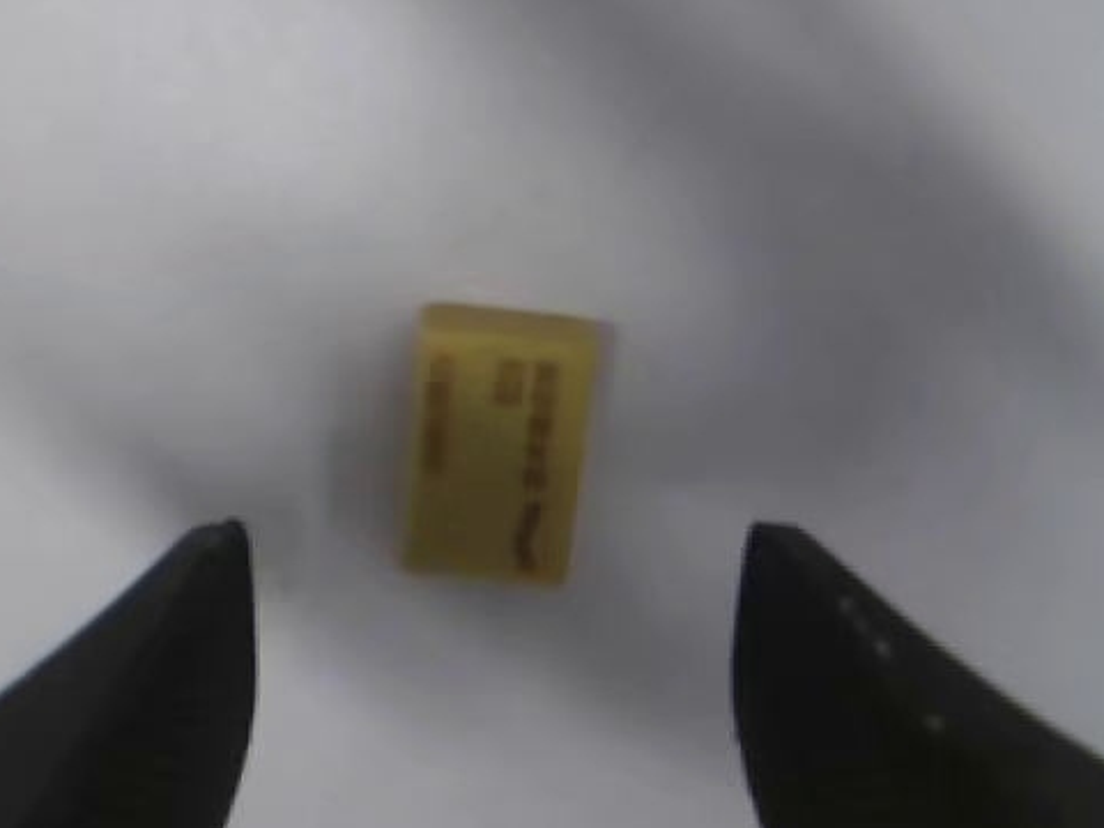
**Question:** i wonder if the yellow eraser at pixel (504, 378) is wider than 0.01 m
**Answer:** Yes.

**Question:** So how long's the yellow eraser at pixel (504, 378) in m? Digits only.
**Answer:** 0.034

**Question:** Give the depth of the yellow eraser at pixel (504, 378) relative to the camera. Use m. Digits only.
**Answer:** 0.137

